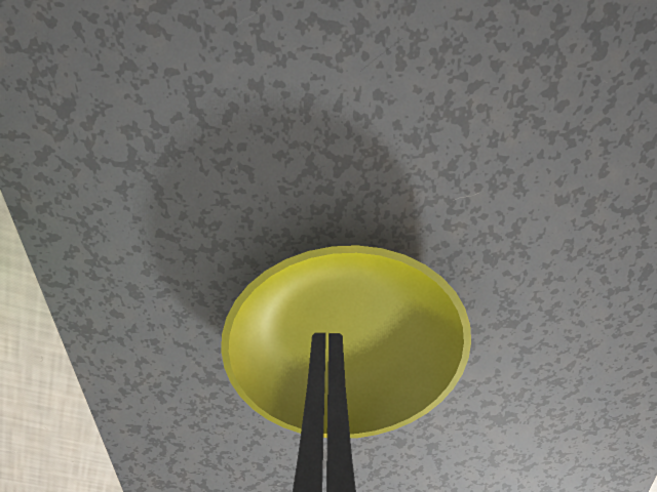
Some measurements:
Input: depth check: the bowl near 376,322 beyond the spot at 81,483?
Output: no
Input: depth check: the spot at 74,14 beyond the spot at 75,242?
Output: no
Input: depth check: the spot at 244,38 beyond the spot at 250,363?
Output: no
